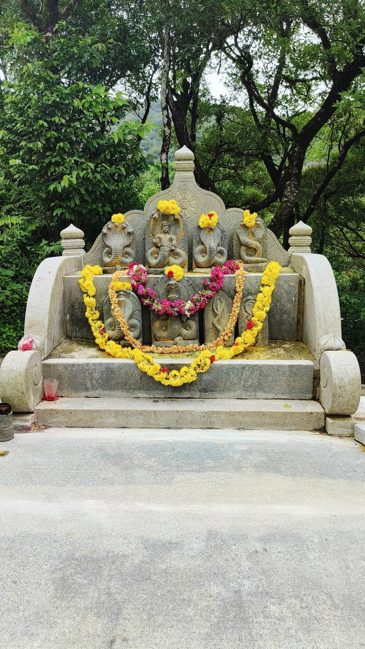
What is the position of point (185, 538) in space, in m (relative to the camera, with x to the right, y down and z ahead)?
(0.02, 1.23, 2.76)

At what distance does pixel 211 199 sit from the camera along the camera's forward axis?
619cm

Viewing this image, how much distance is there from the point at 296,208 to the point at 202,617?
10606mm

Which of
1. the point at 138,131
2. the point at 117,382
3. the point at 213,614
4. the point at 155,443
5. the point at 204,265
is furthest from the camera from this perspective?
the point at 138,131

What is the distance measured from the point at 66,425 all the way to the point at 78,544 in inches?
71.4

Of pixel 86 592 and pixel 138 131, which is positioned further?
pixel 138 131

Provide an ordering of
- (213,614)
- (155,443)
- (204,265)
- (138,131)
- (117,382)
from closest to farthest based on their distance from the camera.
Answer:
(213,614) < (155,443) < (117,382) < (204,265) < (138,131)

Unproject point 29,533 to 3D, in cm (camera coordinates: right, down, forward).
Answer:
(-89, 122, 281)

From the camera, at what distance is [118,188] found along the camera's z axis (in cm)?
803

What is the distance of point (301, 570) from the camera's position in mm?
2502

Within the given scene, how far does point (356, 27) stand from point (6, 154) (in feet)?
20.0

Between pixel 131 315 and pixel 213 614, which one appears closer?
pixel 213 614

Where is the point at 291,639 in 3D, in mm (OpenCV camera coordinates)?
(474, 1373, 2088)

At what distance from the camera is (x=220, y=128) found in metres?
11.8

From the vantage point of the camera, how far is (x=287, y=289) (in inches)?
213

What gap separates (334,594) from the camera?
2.34 m

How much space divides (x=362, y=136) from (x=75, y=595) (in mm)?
10817

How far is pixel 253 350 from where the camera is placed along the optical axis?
5.16 m

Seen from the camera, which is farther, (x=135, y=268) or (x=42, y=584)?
(x=135, y=268)

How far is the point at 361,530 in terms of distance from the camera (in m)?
2.83

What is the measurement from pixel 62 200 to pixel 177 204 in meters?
2.81

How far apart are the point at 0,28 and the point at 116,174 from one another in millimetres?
4247

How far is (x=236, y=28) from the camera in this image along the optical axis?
938cm
